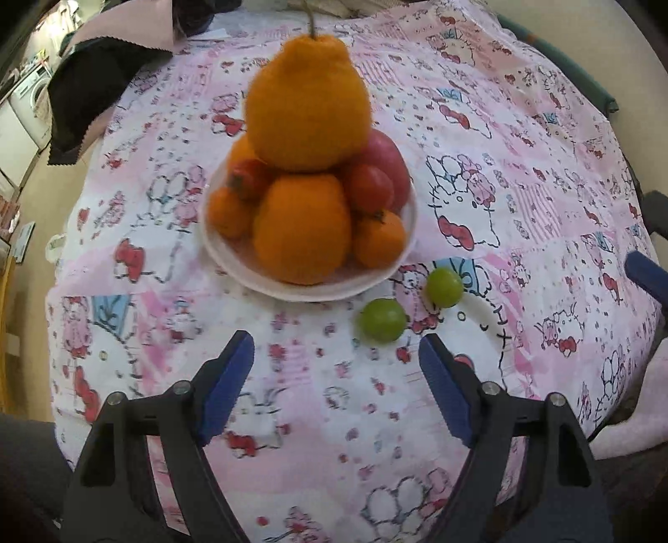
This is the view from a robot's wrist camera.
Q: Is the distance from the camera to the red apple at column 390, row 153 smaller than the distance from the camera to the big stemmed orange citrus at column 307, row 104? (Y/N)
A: N
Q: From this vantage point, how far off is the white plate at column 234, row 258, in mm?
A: 191 mm
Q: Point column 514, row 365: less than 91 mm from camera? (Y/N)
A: N
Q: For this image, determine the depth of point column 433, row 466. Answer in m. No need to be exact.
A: 0.14 m
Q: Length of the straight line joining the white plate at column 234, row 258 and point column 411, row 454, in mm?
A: 207 mm
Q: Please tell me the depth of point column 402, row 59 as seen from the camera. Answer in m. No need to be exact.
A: 0.39 m
